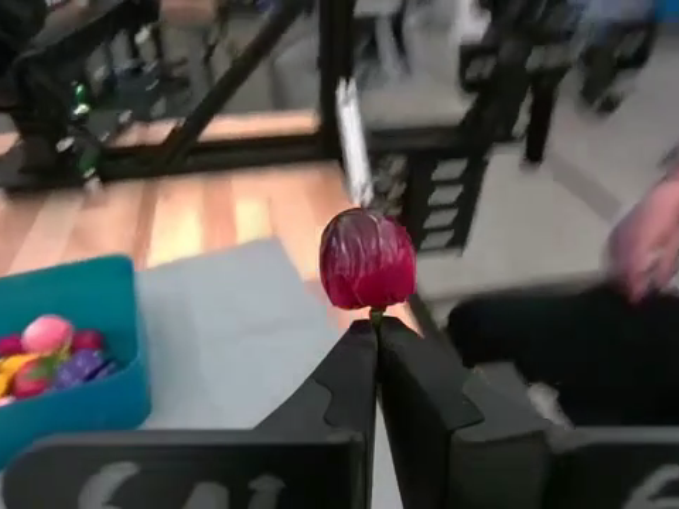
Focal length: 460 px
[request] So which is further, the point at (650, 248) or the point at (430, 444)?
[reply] point at (650, 248)
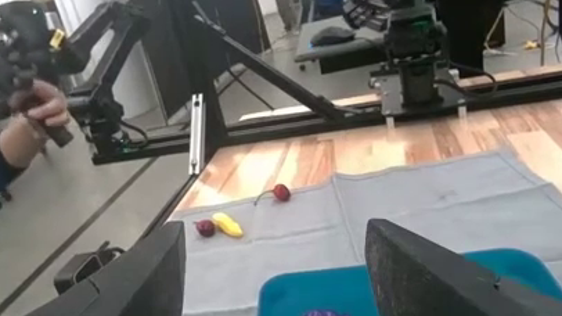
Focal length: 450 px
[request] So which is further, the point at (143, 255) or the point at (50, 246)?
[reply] point at (50, 246)
